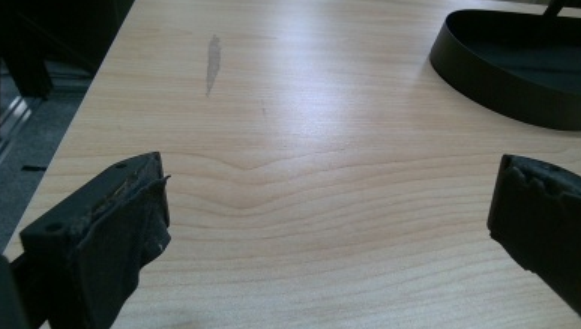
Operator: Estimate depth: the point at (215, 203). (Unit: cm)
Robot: 14.9 centimetres
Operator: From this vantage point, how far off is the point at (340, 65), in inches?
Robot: 10.4 inches
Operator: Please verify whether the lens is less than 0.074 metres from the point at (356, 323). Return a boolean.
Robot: False
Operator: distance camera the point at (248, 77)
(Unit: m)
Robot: 0.230 metres
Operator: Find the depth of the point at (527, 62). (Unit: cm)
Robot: 31.4 centimetres
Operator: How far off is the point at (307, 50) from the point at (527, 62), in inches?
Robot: 8.8 inches
